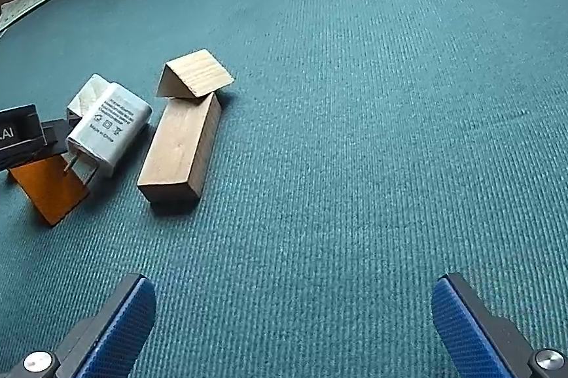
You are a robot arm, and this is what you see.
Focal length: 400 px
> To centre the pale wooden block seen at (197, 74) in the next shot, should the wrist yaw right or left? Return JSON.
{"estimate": "left"}
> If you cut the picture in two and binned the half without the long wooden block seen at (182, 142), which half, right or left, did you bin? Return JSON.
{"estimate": "right"}
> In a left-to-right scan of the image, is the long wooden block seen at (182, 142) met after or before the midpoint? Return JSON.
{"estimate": "before"}
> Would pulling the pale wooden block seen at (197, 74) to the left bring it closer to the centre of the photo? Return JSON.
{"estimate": "no"}
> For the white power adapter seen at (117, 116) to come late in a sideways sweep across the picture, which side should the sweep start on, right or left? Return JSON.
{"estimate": "right"}
